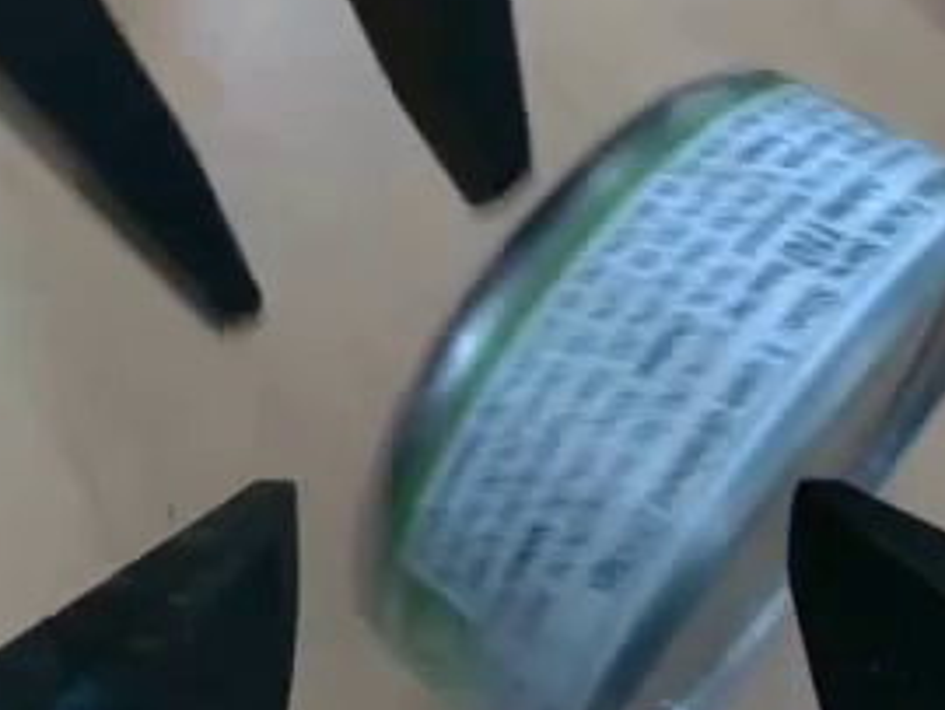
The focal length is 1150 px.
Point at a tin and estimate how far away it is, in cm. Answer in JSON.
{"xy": [540, 540], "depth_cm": 11.6}
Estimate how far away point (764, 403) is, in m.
0.111
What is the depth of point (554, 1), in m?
0.247
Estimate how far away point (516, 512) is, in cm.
11.7
